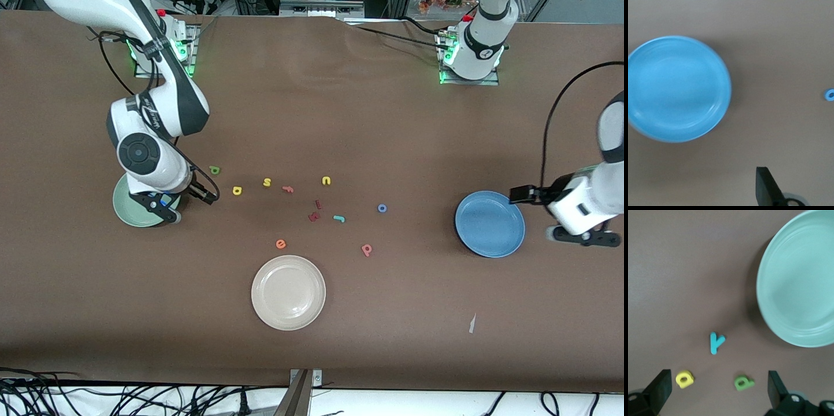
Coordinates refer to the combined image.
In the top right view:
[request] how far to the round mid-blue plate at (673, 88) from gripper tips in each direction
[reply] Roughly 1.8 inches to the left, 1.5 inches up and 9.9 inches forward.
